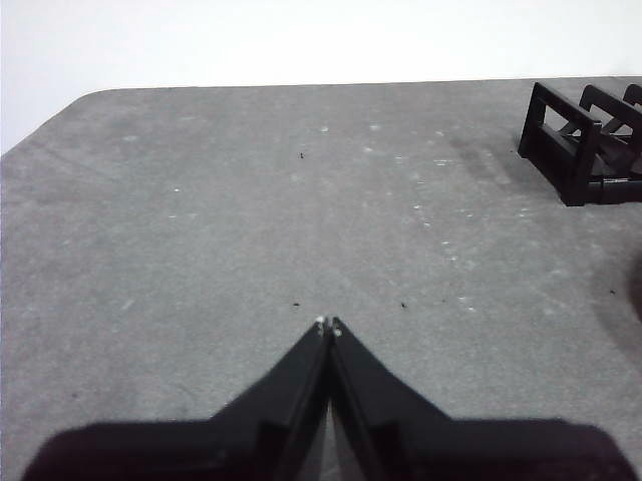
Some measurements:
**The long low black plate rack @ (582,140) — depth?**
Approx. 390 millimeters.

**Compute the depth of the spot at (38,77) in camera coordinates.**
Approx. 701 millimeters.

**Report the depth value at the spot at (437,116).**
Approx. 604 millimeters.

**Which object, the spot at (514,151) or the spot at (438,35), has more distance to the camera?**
The spot at (438,35).

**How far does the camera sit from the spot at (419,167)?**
Approx. 479 millimeters.

